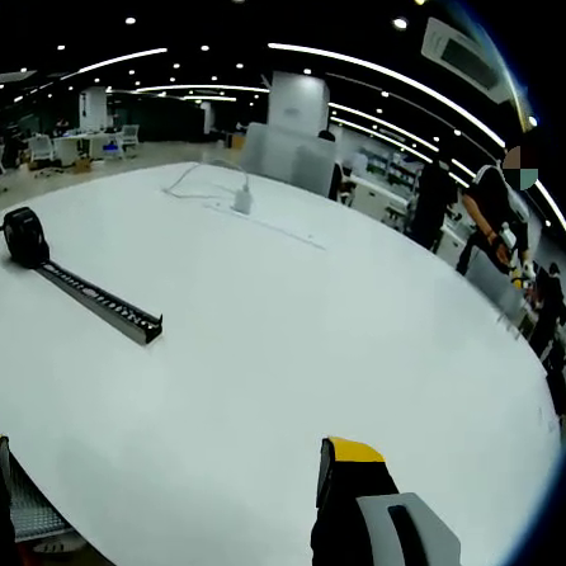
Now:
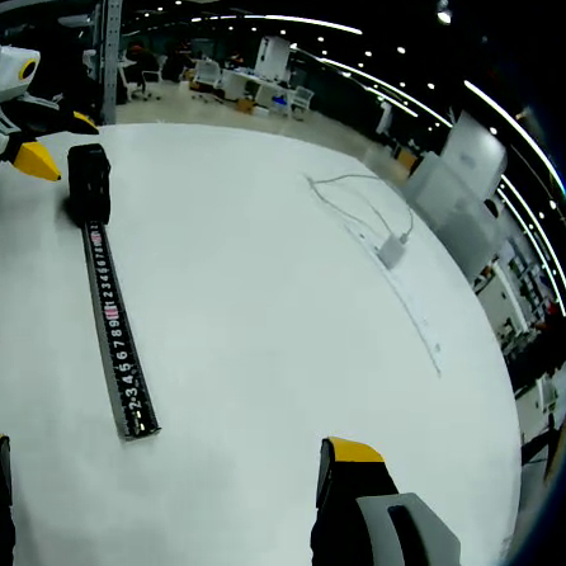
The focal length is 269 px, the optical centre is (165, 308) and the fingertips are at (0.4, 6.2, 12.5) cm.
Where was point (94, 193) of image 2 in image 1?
[36, 238]
